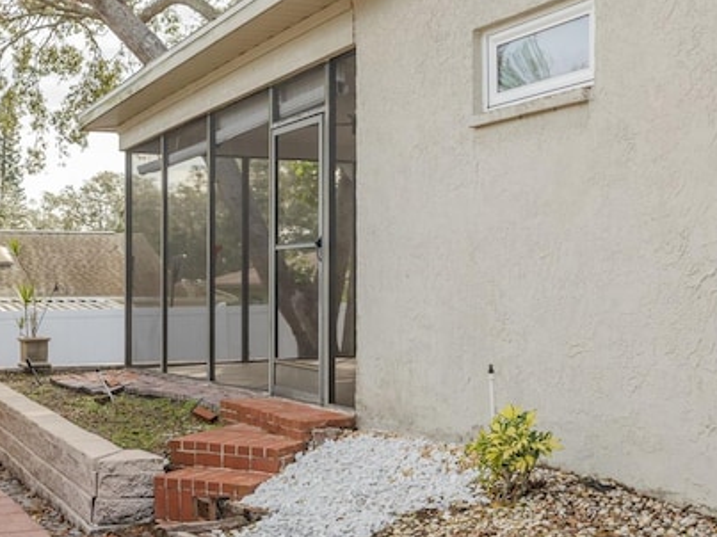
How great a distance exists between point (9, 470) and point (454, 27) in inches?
203

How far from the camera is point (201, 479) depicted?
216 inches

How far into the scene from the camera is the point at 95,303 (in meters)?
19.0

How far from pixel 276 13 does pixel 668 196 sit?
148 inches

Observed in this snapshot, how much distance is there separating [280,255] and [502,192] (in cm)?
281

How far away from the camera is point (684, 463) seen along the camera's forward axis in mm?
4203

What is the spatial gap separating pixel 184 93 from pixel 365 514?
6156mm

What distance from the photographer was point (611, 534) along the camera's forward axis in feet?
13.1

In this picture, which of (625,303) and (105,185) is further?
(105,185)

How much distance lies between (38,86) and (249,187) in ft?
32.9

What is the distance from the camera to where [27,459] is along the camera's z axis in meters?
7.16

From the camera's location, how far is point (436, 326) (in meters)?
5.76

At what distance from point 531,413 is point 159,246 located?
6.90 m

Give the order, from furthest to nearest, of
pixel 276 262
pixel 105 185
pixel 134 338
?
pixel 105 185, pixel 134 338, pixel 276 262

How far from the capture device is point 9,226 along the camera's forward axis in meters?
49.8

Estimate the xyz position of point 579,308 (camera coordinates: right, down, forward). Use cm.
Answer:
(110, 20, 475)

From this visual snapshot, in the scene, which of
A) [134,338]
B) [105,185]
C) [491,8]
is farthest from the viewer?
[105,185]

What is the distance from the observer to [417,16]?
19.5 feet

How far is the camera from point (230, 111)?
8.75 m

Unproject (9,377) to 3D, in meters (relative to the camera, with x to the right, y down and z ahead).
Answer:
(-4.26, 1.34, 10.97)

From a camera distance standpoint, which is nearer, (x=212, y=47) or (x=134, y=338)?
(x=212, y=47)

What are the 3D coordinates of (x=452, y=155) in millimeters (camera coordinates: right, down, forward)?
(559, -676, 5630)

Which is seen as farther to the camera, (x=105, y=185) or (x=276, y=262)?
(x=105, y=185)
